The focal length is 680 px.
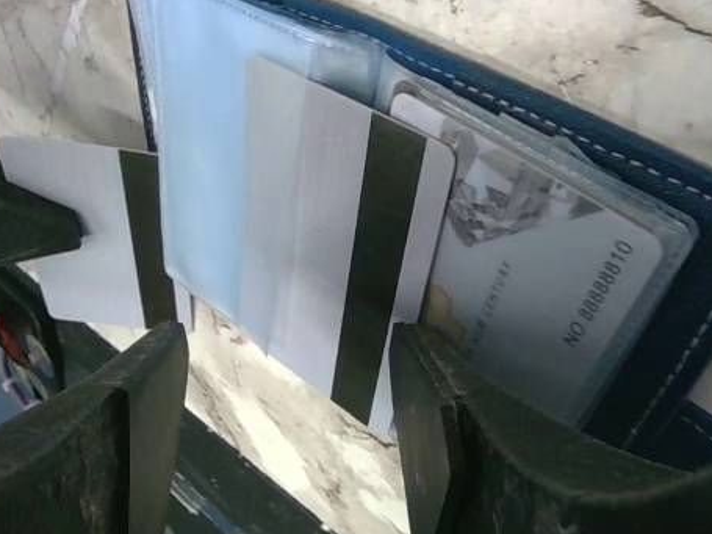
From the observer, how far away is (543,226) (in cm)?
11.5

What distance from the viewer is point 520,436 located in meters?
0.085

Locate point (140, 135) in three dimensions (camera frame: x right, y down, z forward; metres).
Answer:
(-0.070, -0.043, 0.216)

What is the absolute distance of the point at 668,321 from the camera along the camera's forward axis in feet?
0.360

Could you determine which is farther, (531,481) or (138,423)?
(138,423)

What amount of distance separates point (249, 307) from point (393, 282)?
58 mm

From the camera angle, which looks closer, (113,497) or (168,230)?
(113,497)

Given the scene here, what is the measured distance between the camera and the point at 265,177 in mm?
160

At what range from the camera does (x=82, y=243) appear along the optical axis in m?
0.218

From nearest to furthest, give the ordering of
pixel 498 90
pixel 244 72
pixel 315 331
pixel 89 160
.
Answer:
pixel 498 90 < pixel 244 72 < pixel 315 331 < pixel 89 160

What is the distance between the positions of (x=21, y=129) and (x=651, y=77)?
267 millimetres

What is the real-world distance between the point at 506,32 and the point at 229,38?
0.063 metres

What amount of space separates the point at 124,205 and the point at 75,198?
0.015 meters

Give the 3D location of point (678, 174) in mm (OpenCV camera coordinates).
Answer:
(47, -14, 101)

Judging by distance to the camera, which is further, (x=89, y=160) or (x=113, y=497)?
(x=89, y=160)

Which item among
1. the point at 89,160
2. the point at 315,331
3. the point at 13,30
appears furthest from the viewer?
the point at 13,30

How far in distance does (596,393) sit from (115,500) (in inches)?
3.22

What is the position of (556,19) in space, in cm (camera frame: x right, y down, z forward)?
(3.2, -3.9, 10.8)

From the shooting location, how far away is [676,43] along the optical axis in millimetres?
98

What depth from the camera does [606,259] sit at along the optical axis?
109 millimetres

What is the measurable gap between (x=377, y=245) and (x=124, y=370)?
0.059 m

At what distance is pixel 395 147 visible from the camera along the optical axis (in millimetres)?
130

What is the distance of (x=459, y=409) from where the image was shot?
0.096m
